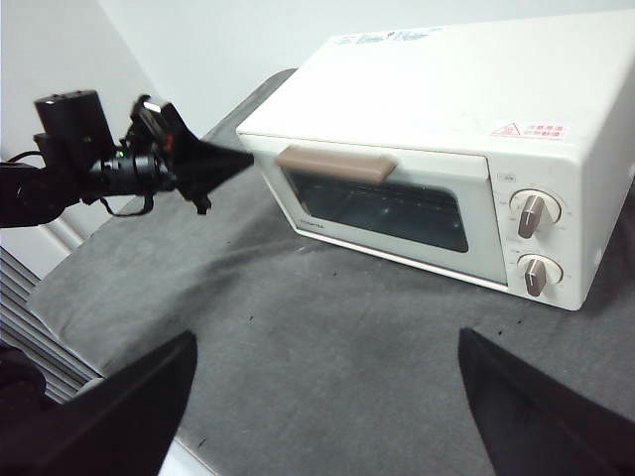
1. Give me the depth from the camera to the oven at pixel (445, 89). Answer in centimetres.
I'd estimate 41.5 centimetres.
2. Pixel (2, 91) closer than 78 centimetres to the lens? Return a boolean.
False
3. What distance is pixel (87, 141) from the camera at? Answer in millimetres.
Approximately 475 millimetres.
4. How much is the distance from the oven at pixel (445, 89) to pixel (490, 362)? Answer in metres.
Approximately 0.363 metres.
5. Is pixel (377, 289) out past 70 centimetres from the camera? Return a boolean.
False
